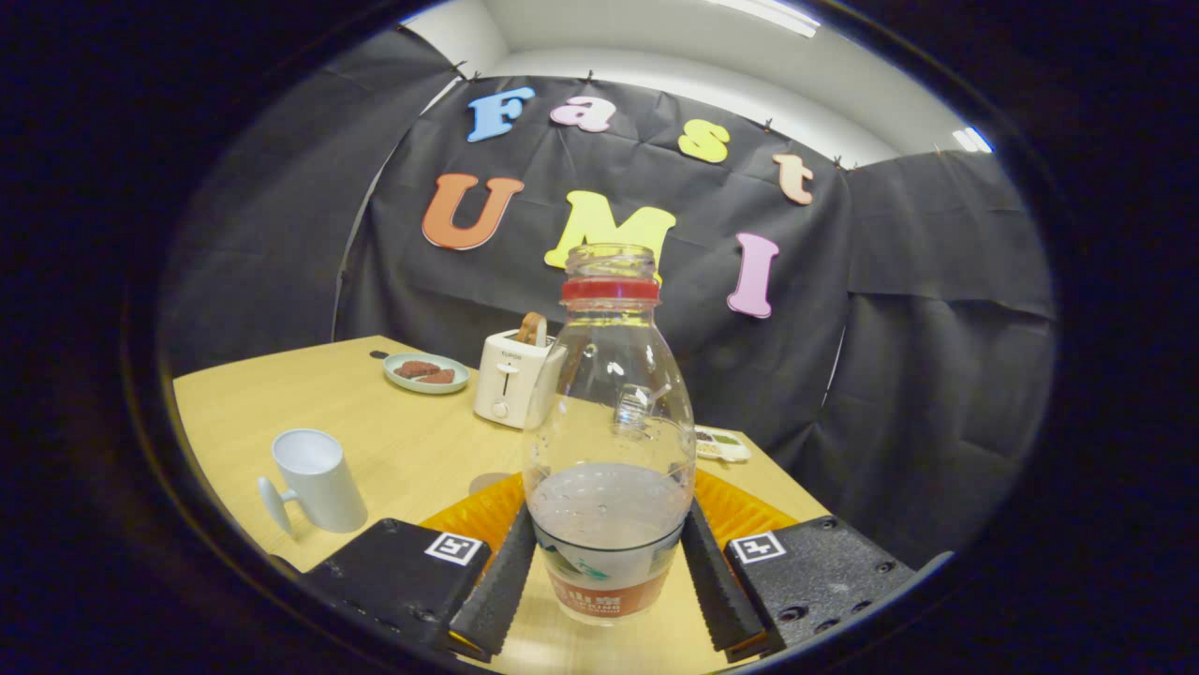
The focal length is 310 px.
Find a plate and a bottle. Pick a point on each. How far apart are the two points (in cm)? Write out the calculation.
Plate: at (426, 372), depth ≈ 62.3 cm
Bottle: at (609, 440), depth ≈ 8.7 cm
Gap across the image ≈ 42.1 cm
Depth gap = 62.3 - 8.7 = 53.6 cm
Total distance = √(gap across the image² + depth gap²) = √(42.1² + 53.6²) = 68.2 cm
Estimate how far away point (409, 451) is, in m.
0.340
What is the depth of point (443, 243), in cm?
81.3
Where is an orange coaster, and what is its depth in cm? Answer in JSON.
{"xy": [482, 514], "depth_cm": 9.1}
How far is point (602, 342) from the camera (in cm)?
9.3
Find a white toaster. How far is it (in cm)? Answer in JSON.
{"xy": [508, 378], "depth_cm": 49.2}
